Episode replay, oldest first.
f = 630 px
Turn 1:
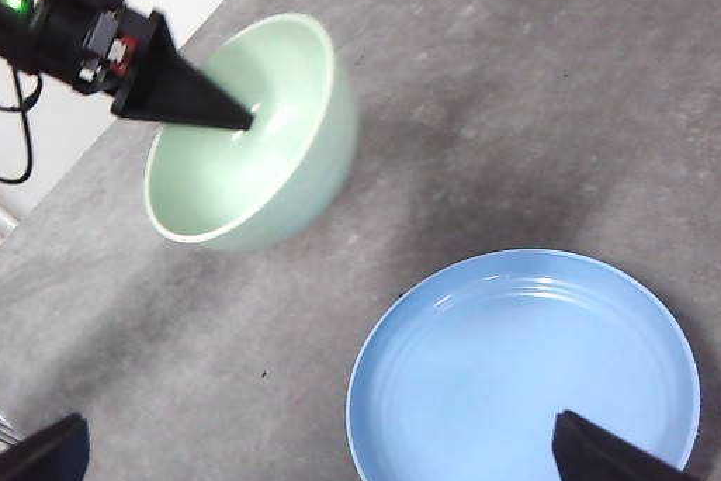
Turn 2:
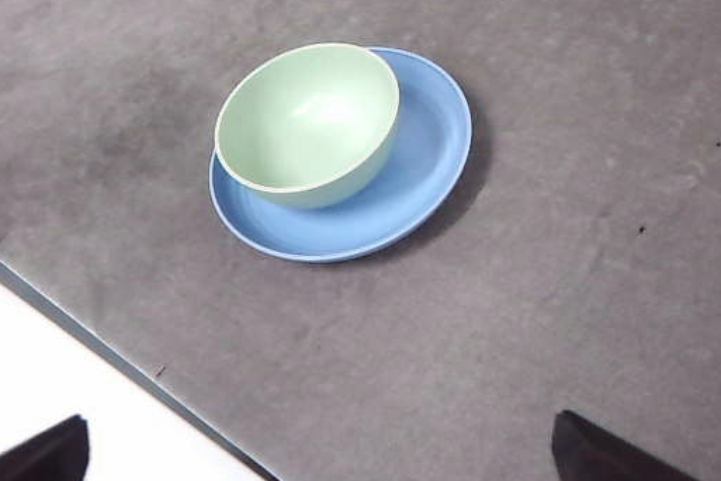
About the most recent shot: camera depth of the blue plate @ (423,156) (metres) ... 0.462
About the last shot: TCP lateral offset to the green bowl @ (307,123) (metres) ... left by 0.011
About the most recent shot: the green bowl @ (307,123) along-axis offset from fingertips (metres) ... 0.406
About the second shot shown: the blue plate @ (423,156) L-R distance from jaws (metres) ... right by 0.075
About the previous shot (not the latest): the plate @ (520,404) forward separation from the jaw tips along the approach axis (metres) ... 0.223
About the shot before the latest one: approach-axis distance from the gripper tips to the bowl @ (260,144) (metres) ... 0.319
